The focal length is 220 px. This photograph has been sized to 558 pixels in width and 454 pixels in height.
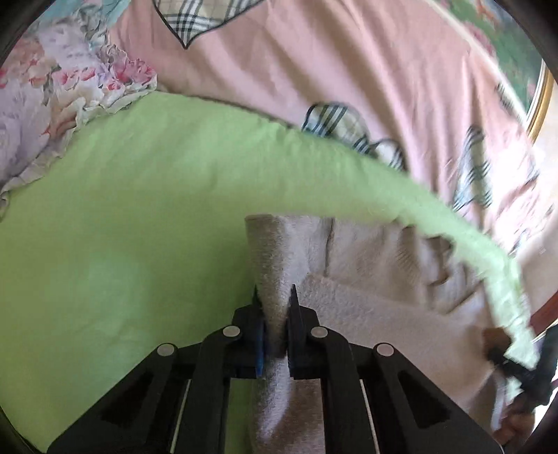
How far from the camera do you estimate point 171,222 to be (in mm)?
144

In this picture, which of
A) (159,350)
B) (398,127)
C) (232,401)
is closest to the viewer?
(159,350)

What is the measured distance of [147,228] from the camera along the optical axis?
135 mm

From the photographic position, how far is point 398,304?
0.545ft

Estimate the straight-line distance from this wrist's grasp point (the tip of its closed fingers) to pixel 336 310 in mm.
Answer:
49

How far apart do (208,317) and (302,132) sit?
27.4cm

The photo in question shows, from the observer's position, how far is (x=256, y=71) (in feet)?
0.75

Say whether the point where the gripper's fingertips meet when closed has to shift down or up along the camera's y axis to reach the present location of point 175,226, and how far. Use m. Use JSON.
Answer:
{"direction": "up", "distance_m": 0.041}

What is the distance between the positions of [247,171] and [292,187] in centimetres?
4.8

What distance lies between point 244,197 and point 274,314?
114 mm

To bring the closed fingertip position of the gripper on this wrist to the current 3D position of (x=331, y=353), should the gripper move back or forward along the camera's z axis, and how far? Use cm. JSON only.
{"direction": "back", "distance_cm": 6.7}

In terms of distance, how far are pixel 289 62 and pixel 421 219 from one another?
0.990 ft

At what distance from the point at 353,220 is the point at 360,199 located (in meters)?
0.05

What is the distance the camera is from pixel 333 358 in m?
0.06

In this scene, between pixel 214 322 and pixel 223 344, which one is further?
pixel 214 322

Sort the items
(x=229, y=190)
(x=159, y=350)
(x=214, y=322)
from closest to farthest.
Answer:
1. (x=159, y=350)
2. (x=214, y=322)
3. (x=229, y=190)

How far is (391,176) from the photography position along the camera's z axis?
0.30m

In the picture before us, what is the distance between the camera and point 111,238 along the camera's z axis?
120mm

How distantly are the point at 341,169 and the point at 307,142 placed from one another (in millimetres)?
60

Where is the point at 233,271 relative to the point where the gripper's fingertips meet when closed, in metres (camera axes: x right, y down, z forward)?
(-0.028, -0.011, 0.011)

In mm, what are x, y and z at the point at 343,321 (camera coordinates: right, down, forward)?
(49, 62, 141)

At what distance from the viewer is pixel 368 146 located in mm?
298

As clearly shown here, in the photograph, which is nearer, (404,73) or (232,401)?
(232,401)

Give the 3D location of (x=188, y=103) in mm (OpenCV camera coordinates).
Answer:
(-116, -175, 233)

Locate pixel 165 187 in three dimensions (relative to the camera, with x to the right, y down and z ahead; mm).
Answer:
(-89, -39, 158)

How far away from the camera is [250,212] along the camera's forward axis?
175 millimetres

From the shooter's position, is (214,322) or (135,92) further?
(135,92)
